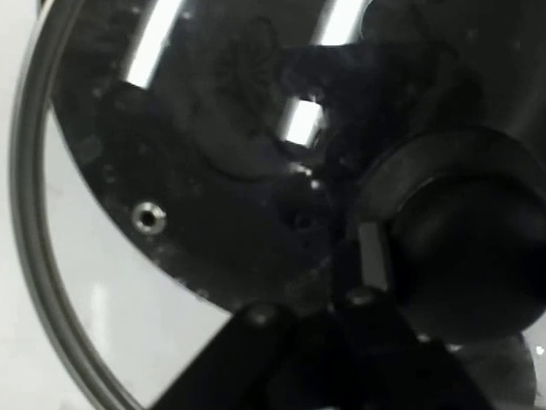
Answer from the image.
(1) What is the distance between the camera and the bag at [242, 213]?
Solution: Not visible
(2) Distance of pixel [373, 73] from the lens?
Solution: 7.6 in
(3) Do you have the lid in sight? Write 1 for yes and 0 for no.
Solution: 1
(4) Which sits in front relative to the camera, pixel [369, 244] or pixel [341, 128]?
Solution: Pixel [369, 244]
